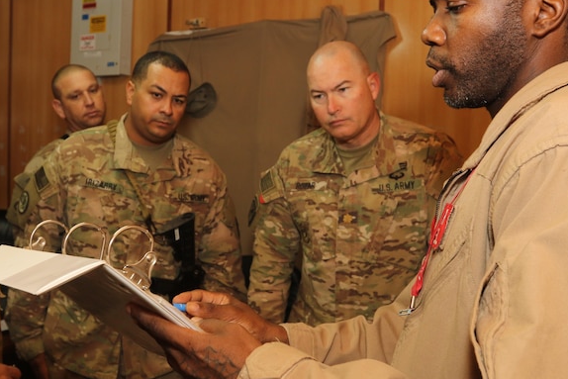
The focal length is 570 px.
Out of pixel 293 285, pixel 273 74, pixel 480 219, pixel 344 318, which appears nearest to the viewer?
pixel 480 219

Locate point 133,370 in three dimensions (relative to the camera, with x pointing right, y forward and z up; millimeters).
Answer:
(-652, 2447, -782)

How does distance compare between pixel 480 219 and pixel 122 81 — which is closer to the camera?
pixel 480 219

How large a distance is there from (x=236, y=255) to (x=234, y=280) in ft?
0.37

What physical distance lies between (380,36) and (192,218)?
4.92ft

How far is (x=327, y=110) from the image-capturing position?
2457mm

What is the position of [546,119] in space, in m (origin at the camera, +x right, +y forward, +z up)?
(0.33, 0.75, 0.09)

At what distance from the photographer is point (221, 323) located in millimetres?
905

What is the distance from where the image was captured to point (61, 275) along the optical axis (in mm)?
730

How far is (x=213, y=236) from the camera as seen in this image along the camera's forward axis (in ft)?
8.63

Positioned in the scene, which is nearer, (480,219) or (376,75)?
(480,219)

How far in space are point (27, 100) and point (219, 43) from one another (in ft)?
6.06

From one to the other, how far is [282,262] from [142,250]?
62 cm

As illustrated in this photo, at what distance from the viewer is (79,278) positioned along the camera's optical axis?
34.1 inches

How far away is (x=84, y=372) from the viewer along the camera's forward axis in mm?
2385

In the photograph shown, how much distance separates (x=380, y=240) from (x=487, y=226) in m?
1.65

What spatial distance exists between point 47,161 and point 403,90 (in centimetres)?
192

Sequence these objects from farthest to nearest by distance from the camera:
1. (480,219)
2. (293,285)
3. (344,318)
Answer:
(293,285), (344,318), (480,219)

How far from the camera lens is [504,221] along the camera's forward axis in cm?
75

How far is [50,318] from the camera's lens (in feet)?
7.93

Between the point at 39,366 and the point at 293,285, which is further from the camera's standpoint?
the point at 293,285

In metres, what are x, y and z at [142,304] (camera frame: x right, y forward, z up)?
(-0.22, 0.88, -0.18)

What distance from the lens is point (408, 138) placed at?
2592mm
